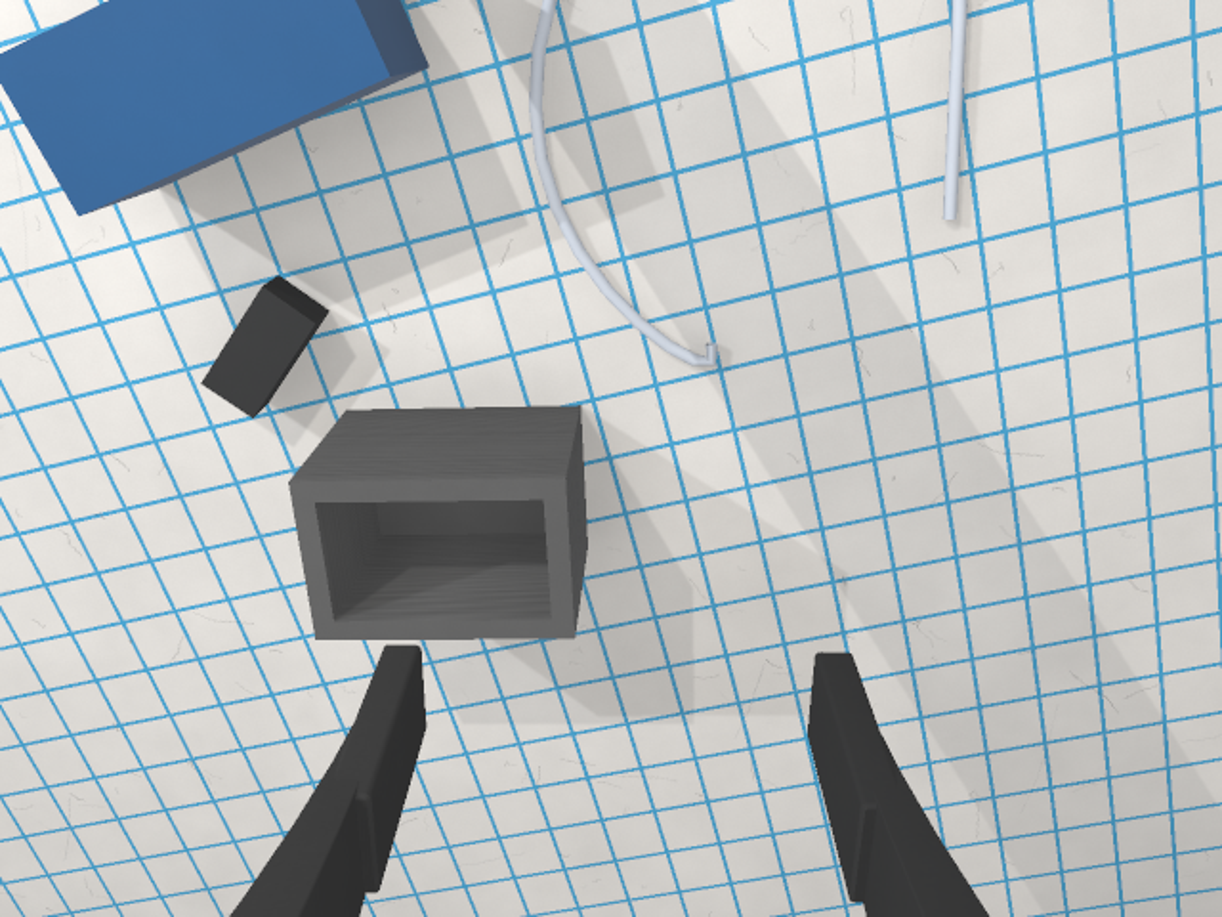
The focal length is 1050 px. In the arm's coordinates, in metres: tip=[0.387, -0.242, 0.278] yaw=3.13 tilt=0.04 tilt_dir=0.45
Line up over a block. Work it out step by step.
Block: at (264, 346)
Spot straight below the gripper: (644, 295)
Offset right in the image ≈ -0.143 m
Offset up in the image ≈ -0.019 m
Image right, in the arm's axes = (cos(yaw), sin(yaw)) = (cos(3.13), sin(3.13)) = (-1.000, 0.012)
Image up, in the arm's axes = (-sin(yaw), cos(yaw)) = (-0.012, -1.000)
Move = offset right × image right + offset up × image up = -0.143 × (-1.000, 0.012) + (-0.019) × (-0.012, -1.000) = (0.143, 0.017) m
Goal = tip + move = (0.387, -0.242) + (0.143, 0.017) = (0.530, -0.225) m
Length of the move = √(0.143² + 0.017²) = 0.144 m
Lined up to begin with (within 0.02 m)? 0.144 ≥ 0.02, so no
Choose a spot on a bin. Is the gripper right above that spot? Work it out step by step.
Bin: at (445, 543)
Spot straight below the gripper: (644, 295)
Offset right in the image ≈ -0.079 m
Offset up in the image ≈ -0.104 m
Image right, in the arm's axes = (cos(yaw), sin(yaw)) = (cos(3.13), sin(3.13)) = (-1.000, 0.012)
Image up, in the arm's axes = (-sin(yaw), cos(yaw)) = (-0.012, -1.000)
Move = offset right × image right + offset up × image up = -0.079 × (-1.000, 0.012) + (-0.104) × (-0.012, -1.000) = (0.080, 0.103) m
Goal = tip + move = (0.387, -0.242) + (0.080, 0.103) = (0.467, -0.139) m
Length of the move = √(0.080² + 0.103²) = 0.130 m
Lined up (within 0.02 m)? 0.130 ≥ 0.02, so no
